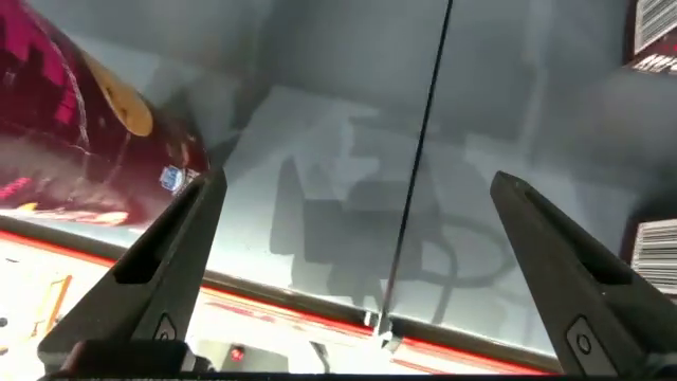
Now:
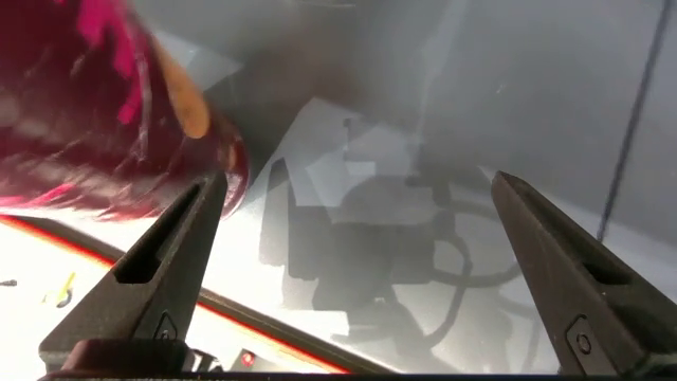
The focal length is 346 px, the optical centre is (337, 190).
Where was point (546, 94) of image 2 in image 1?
[379, 34]
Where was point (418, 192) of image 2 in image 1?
[269, 136]
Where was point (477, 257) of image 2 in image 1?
[326, 185]
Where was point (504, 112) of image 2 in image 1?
[342, 56]
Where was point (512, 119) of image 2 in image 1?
[350, 60]
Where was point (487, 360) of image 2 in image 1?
[341, 271]
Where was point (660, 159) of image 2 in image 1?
[484, 75]
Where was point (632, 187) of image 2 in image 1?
[461, 103]
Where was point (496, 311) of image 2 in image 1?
[346, 228]
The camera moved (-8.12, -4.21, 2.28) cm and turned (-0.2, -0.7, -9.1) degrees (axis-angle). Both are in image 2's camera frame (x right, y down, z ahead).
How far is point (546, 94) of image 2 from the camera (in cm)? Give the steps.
In image 1: (379, 34)
Lens distortion: small
With the camera's turn undone = (379, 34) rotated by (0.2, 0.7, 9.1) degrees = (408, 41)
Disparity in x = 408 - 546 = -138 px
Pixels from centre = 408 - 337 = 71 px
Depth = (focal length * move right - pixels from centre * move ahead) / disparity = (346 * (-8.12) - 71 * 2.28) / (-138) = (-2809.52 - 161.88) / (-138) = -2971.4 / (-138) = 21.5 cm
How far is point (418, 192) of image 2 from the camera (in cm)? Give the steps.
In image 1: (269, 136)
Lens distortion: small
With the camera's turn undone = (269, 136) rotated by (0.2, 0.7, 9.1) degrees = (283, 125)
Disparity in x = 283 - 418 = -135 px
Pixels from centre = 283 - 337 = -54 px
Depth = (focal length * move right - pixels from centre * move ahead) / disparity = (346 * (-8.12) - (-54) * 2.28) / (-135) = (-2809.52 - (-123.12)) / (-135) = -2686.4 / (-135) = 19.9 cm
